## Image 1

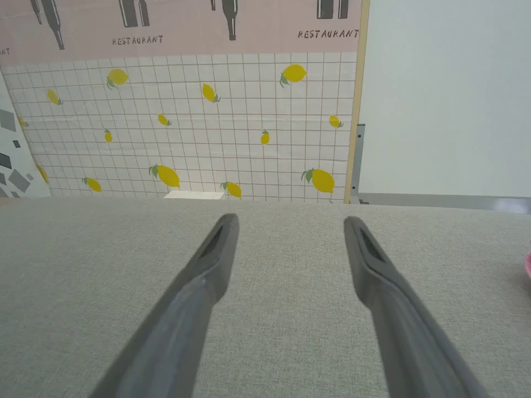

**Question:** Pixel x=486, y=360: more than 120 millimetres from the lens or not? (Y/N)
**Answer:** Y

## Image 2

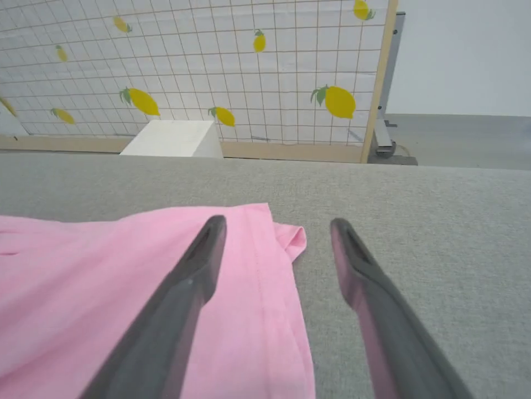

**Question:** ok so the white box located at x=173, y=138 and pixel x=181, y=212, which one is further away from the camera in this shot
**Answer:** the white box located at x=173, y=138

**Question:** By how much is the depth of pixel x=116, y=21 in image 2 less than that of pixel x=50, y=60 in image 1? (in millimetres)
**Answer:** 264 millimetres

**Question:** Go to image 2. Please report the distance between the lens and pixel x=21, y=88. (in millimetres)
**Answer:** 894 millimetres

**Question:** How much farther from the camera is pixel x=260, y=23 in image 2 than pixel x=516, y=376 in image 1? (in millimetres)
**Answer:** 442 millimetres

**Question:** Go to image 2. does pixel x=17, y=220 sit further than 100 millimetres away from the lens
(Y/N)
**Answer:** Y

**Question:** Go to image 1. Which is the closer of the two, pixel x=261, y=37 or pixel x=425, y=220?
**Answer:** pixel x=425, y=220

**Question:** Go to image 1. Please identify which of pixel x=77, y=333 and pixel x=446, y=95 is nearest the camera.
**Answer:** pixel x=77, y=333

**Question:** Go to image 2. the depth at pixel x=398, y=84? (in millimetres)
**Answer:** 831 millimetres

